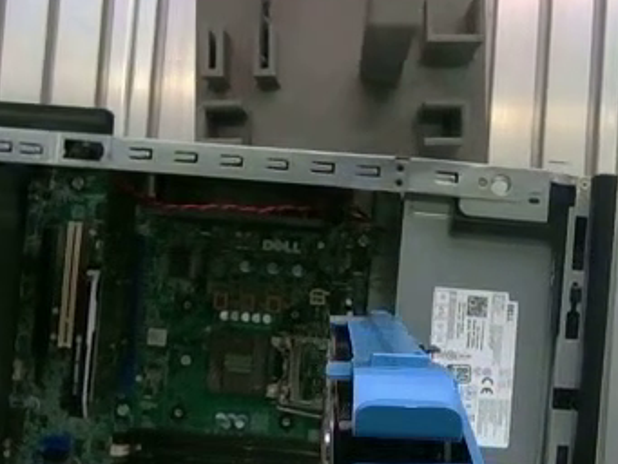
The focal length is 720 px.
Of the surface at (383, 80) and the surface at (403, 220), which is a longer way from the camera?
the surface at (383, 80)

Taking depth into account, what's the distance between the surface at (149, 51) and the surface at (403, 220) in centimetres? Roughly is fine. Don't use digits.
twenty-seven centimetres

How much distance separates the camera from the surface at (149, 51) in centimetres? Roughly is fine. Don't use digits.
fifty-three centimetres

Depth reading at the surface at (501, 136) in centimetres? Roughly is fine. Don't use digits.
fifty-two centimetres

